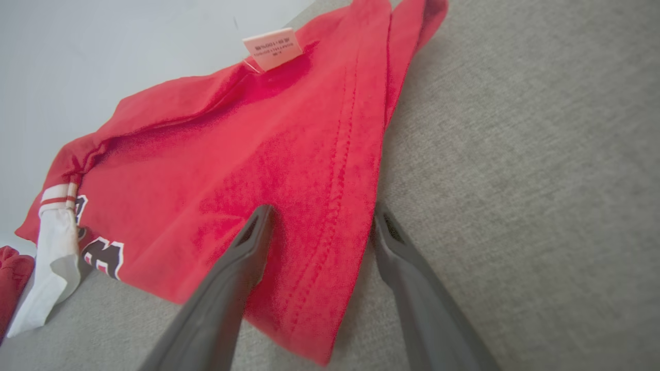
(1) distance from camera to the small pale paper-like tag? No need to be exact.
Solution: 13 cm
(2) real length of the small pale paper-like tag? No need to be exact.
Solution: 3 cm
